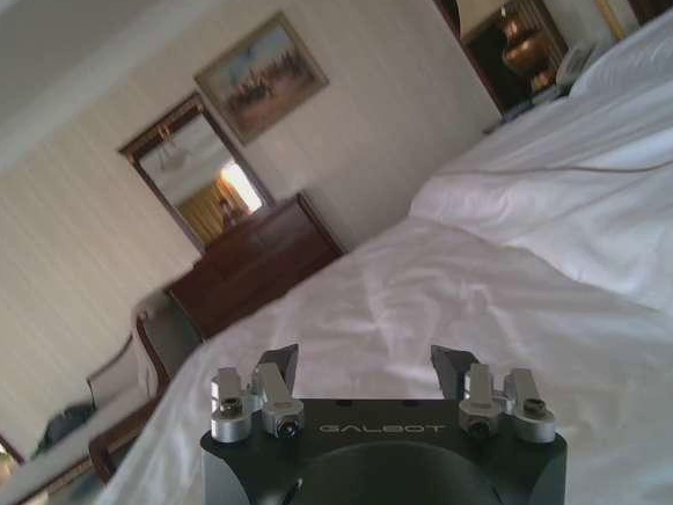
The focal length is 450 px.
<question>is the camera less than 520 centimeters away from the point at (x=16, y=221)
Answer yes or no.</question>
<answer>Yes</answer>
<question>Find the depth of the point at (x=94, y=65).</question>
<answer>About 322.1 centimeters</answer>
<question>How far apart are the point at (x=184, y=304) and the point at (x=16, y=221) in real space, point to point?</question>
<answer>About 155.2 centimeters</answer>
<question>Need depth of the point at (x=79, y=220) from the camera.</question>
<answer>About 350.5 centimeters</answer>
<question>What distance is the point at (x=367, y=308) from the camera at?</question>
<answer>About 94.0 centimeters</answer>
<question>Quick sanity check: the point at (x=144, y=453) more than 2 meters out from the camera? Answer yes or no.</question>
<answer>No</answer>
